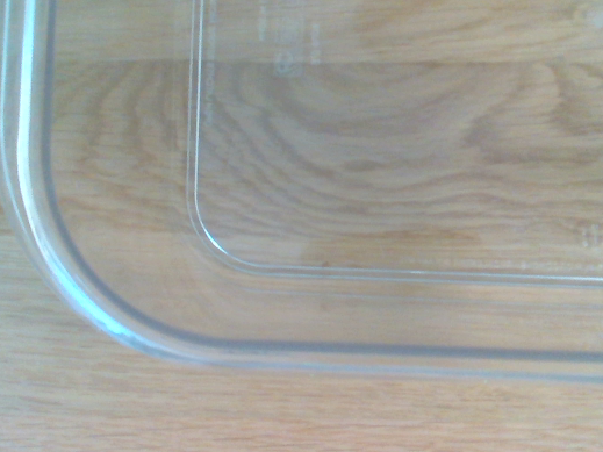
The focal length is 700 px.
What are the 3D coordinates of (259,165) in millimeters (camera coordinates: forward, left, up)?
(206, 12, 18)

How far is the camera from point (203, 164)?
20.6 centimetres

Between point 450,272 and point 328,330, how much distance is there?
0.039m

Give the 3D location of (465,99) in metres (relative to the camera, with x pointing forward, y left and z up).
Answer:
(0.206, -0.048, 0.037)

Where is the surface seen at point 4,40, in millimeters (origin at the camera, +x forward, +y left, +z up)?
(207, 87, 55)

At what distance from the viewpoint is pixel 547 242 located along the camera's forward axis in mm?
205

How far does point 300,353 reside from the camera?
0.669ft

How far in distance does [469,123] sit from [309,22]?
0.182ft

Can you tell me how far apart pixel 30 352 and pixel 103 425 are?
1.17 inches

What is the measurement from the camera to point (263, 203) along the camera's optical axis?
205 millimetres

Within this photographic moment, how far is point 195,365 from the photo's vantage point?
0.203 metres

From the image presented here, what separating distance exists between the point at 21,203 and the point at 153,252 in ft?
0.134

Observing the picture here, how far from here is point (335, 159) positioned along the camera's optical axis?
0.206 meters

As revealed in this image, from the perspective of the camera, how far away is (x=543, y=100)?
0.675 ft

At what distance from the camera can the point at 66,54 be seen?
20.7 centimetres

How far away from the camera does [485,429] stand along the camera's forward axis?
7.97 inches

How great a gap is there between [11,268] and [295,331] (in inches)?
3.31

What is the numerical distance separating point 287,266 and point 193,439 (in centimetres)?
5.6
